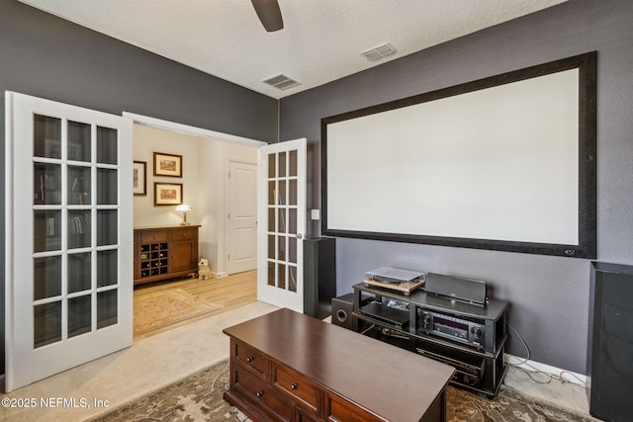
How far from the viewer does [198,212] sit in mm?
5625

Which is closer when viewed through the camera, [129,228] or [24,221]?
[24,221]

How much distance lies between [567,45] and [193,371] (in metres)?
3.74

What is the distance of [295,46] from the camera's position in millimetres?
2729

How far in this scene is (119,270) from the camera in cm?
256

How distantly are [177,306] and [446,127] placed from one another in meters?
3.69

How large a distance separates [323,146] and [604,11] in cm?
254

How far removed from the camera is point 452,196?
8.57 feet

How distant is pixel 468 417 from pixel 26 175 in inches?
132

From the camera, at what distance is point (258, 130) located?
12.6 feet

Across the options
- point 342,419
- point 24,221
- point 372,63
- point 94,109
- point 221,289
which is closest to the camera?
point 342,419

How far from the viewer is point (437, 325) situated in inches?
87.9

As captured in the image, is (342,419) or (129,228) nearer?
(342,419)

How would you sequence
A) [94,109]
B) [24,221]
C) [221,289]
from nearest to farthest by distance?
[24,221]
[94,109]
[221,289]

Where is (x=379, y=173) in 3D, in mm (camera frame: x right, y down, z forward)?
(671, -402, 3094)

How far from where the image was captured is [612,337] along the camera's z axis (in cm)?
167

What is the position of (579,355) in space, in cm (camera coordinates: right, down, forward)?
(192, 106, 212)

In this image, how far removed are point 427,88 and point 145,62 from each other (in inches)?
107

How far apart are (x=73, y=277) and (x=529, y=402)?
137 inches

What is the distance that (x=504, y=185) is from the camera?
2.36m

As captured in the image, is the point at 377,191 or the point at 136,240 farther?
the point at 136,240

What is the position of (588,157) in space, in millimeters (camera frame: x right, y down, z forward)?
(1912, -375, 2031)

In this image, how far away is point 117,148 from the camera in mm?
2545
